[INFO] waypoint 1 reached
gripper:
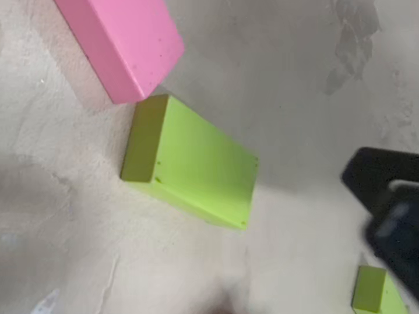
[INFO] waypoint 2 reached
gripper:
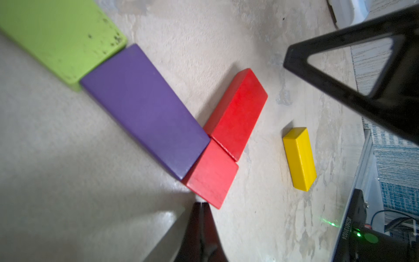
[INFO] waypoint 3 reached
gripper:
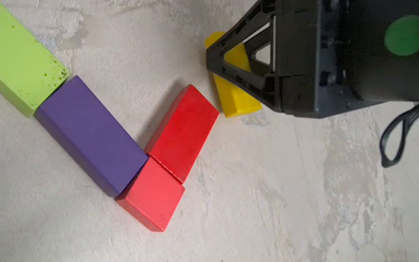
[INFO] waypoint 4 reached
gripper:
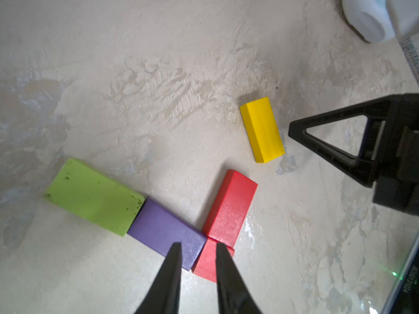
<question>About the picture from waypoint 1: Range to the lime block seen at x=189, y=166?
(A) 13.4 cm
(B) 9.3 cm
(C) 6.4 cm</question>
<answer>A</answer>
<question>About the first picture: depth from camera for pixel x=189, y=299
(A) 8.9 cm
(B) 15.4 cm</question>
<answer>B</answer>
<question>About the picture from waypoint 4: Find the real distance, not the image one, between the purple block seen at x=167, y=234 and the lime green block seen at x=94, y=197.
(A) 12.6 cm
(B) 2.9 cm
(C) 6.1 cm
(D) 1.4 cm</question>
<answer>C</answer>
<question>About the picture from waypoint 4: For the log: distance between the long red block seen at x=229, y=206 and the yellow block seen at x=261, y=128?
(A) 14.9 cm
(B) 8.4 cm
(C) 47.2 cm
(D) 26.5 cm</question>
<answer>B</answer>
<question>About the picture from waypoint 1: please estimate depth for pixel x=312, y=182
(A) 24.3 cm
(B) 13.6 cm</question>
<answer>A</answer>
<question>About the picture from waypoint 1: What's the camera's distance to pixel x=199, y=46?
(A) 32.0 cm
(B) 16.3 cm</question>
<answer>B</answer>
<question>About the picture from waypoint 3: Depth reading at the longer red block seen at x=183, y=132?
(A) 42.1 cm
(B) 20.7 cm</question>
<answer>B</answer>
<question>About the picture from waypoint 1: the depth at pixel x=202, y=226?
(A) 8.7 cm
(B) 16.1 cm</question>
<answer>B</answer>
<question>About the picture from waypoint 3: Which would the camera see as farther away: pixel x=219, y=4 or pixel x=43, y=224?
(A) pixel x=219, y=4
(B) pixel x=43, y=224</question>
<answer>A</answer>
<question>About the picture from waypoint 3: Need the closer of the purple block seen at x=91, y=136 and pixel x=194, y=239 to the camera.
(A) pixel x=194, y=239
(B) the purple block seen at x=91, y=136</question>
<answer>B</answer>
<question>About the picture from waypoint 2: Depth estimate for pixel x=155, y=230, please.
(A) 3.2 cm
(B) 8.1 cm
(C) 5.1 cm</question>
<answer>B</answer>
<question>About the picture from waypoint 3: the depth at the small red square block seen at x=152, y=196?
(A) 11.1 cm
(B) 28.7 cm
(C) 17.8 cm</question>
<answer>C</answer>
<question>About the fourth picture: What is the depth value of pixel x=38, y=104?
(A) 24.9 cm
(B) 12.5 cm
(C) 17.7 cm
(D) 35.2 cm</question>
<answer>B</answer>
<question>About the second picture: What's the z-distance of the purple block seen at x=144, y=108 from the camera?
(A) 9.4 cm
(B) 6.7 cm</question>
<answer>B</answer>
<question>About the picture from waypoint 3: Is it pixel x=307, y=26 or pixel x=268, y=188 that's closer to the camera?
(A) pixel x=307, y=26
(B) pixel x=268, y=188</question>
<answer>A</answer>
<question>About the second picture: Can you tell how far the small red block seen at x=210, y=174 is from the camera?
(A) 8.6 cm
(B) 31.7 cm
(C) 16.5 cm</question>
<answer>A</answer>
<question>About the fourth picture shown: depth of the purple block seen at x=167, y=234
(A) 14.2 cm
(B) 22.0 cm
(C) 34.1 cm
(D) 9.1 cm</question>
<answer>A</answer>
